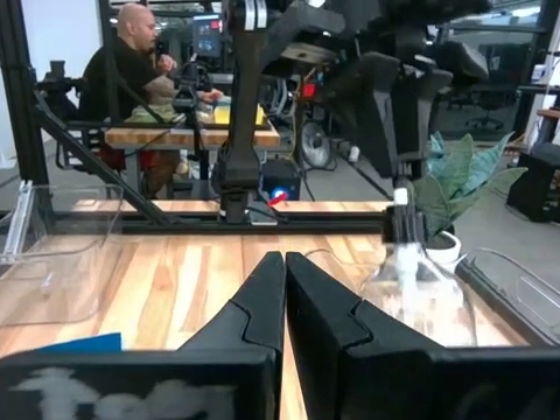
distance from camera to pixel <555, 254>:
265.3 cm
distance from camera to pixel <530, 233>:
294.6 cm
distance from camera to pixel <133, 264>:
61.1 cm
distance from camera to pixel <425, 326>:
23.2 cm
distance from camera to pixel <308, 166>:
428.0 cm
distance from camera to pixel <387, 232>:
25.7 cm
lens-to-pixel <28, 56> distance:
58.7 cm
